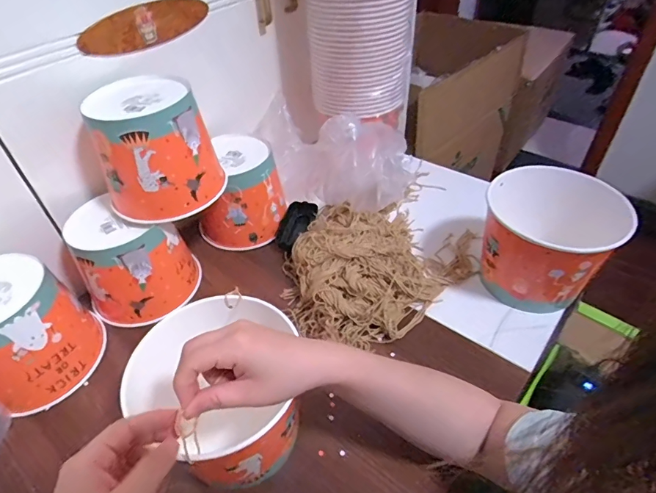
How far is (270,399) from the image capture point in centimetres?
30.4

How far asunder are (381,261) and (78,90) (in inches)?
22.16

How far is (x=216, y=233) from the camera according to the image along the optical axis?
68.4 centimetres

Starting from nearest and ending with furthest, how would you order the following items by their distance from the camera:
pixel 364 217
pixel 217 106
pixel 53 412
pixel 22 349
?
pixel 22 349
pixel 53 412
pixel 364 217
pixel 217 106

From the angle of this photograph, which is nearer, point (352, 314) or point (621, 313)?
point (352, 314)

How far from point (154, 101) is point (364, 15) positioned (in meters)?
0.363

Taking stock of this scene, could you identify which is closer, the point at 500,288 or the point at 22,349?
the point at 22,349

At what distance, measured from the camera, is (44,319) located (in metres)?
0.465

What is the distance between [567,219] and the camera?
583mm

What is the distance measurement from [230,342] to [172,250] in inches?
13.09

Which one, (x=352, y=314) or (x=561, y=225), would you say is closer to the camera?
(x=352, y=314)

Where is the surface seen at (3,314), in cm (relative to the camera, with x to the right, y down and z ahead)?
(-36.2, 7.5, 44.6)

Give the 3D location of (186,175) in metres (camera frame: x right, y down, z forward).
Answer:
(-0.181, -0.090, 0.520)

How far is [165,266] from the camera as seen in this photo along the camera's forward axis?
567 mm

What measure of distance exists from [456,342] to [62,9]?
2.848 feet

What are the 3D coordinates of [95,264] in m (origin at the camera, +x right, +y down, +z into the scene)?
(-0.300, 0.023, 0.520)

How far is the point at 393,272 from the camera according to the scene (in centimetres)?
60.7

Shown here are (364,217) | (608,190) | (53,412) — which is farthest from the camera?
(364,217)

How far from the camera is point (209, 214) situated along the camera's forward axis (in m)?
0.661

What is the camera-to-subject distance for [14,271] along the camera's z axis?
494 millimetres

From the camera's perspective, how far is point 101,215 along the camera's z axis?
1.878ft

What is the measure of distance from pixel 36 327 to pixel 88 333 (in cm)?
8.7

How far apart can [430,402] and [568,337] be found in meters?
0.728
